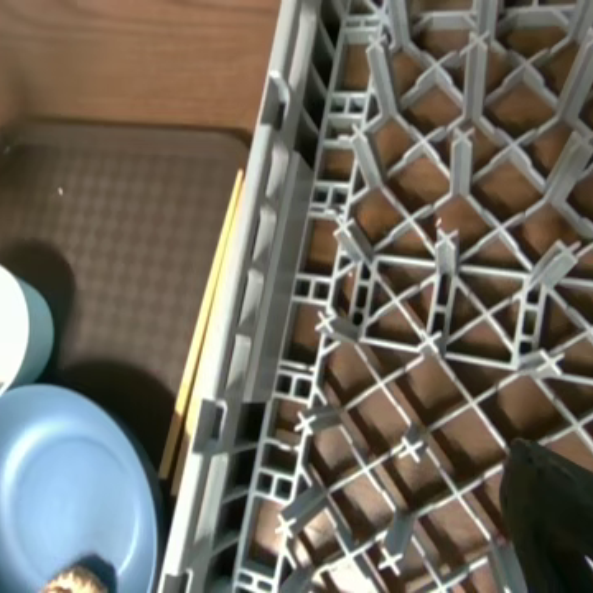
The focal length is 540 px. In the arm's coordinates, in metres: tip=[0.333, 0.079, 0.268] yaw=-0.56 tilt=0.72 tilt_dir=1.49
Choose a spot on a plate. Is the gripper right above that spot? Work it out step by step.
Plate: pixel (50, 475)
Where the gripper would land: (391, 426)
Error right in the picture: about -0.268 m
Error up in the picture: about -0.045 m
Picture right, in the arm's axes = (cos(yaw), sin(yaw)) = (cos(-0.56), sin(-0.56)) = (0.847, -0.531)
Picture up, in the arm's axes = (-sin(yaw), cos(yaw)) = (0.531, 0.847)
Move = error right * picture right + error up * picture up = -0.268 * (0.847, -0.531) + (-0.045) * (0.531, 0.847) = (-0.251, 0.104) m
Goal = tip + move = (0.333, 0.079) + (-0.251, 0.104) = (0.082, 0.183) m
Length of the move = sqrt((-0.251)^2 + 0.104^2) = 0.272 m
Lined up (within 0.02 m)? 0.272 >= 0.02, so no
